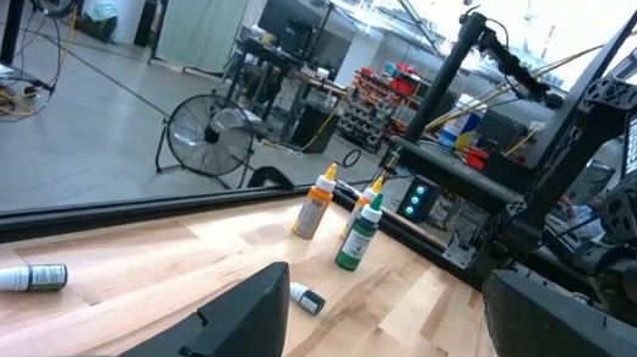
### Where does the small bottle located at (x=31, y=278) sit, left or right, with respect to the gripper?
left

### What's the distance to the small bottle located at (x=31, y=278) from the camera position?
about 11.8 in

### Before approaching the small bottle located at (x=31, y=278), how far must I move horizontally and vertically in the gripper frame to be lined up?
left 10.2 in / down 3.7 in

